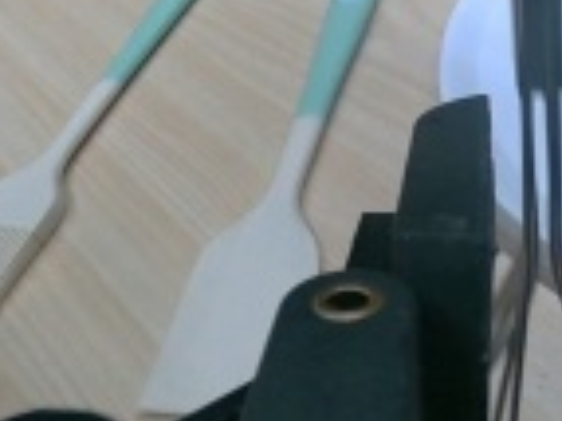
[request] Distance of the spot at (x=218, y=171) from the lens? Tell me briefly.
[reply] Looks like 302 millimetres.
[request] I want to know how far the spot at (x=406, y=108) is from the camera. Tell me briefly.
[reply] Close to 293 millimetres.
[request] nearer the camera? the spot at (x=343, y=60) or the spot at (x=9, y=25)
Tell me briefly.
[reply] The spot at (x=343, y=60) is the nearer one.
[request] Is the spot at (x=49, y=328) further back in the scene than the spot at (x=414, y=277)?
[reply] yes
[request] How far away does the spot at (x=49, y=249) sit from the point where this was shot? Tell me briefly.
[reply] The spot at (x=49, y=249) sits about 303 millimetres away.
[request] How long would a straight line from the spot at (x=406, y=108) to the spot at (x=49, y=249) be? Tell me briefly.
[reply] Approximately 124 millimetres.
